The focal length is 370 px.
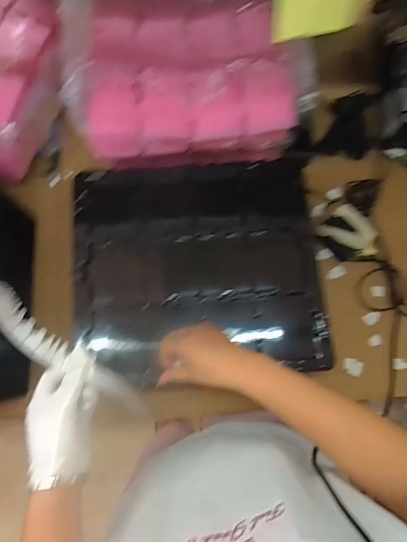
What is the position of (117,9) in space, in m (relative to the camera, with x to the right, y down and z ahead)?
(-0.143, -0.436, 0.612)

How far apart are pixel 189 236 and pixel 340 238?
0.26 meters

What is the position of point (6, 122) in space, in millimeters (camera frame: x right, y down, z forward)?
(-304, -230, 567)

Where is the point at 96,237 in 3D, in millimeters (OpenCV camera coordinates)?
(-168, -53, 575)

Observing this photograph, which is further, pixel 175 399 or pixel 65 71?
pixel 175 399

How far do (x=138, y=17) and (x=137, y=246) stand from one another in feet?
1.28

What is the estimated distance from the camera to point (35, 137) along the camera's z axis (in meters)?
0.63

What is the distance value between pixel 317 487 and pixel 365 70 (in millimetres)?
822

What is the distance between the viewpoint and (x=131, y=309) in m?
0.56

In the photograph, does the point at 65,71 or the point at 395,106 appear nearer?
the point at 65,71

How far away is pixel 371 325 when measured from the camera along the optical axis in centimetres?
64.9

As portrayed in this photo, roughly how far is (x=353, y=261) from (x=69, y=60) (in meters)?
0.57

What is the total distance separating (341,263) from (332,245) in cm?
3.7

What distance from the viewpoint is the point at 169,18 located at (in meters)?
0.62

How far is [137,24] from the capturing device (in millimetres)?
616

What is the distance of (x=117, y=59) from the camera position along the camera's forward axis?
571 millimetres

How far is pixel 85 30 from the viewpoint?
532mm

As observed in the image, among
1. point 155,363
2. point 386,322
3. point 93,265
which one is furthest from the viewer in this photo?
point 386,322

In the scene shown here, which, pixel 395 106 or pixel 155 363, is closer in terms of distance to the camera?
pixel 155 363

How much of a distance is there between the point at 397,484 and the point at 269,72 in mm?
568

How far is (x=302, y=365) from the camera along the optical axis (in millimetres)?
529

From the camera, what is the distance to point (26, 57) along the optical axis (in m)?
0.59

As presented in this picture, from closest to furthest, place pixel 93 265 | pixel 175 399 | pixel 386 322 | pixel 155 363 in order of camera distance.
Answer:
pixel 155 363 → pixel 93 265 → pixel 386 322 → pixel 175 399
